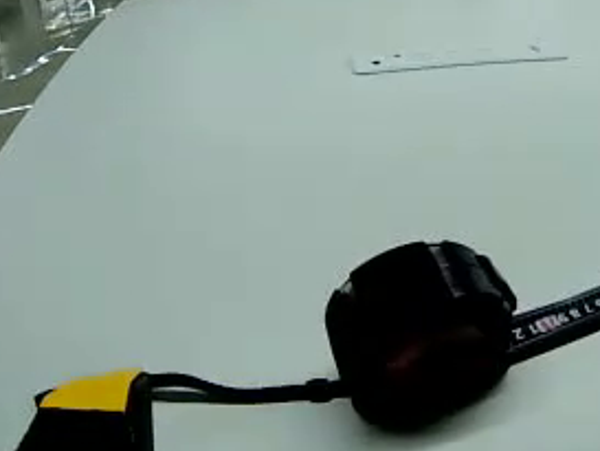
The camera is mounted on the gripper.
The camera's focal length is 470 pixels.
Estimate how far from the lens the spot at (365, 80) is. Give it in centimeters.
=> 50.0
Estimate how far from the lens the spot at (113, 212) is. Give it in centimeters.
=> 37.1
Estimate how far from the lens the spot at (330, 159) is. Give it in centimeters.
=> 39.1
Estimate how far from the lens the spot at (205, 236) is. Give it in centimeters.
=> 33.8
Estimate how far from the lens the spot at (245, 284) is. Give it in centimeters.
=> 30.1
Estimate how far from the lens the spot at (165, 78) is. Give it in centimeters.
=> 56.0
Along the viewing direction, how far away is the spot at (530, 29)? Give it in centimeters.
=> 60.7
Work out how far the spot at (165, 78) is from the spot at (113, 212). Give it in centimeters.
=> 25.6
